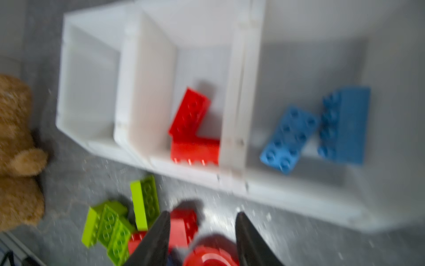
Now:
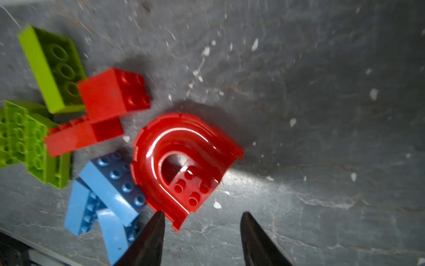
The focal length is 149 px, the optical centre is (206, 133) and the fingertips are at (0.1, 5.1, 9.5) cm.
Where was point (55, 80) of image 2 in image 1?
[144, 209]
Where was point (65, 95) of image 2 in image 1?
[147, 217]
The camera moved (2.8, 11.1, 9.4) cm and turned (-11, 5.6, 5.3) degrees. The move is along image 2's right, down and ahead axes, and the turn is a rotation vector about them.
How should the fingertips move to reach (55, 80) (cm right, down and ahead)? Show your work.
In image 1: (144, 209)
Lens distortion: small, but non-square pixels can throw off triangulation
Estimated depth ~ 12.8 cm
Right of the camera ~ -12.9 cm
Down from the camera ~ -4.3 cm
Offset = (right, down, depth) - fingertips = (-12.9, -4.3, 12.8) - (0.1, 5.1, 9.5) = (-13.0, -9.4, 3.3) cm
Between the fingers? no
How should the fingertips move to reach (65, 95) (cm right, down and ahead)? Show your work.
In image 1: (147, 217)
Lens distortion: small, but non-square pixels can throw off triangulation
Estimated depth ~ 13.1 cm
Right of the camera ~ -12.4 cm
Down from the camera ~ -3.1 cm
Offset = (right, down, depth) - fingertips = (-12.4, -3.1, 13.1) - (0.1, 5.1, 9.5) = (-12.5, -8.2, 3.6) cm
Between the fingers? no
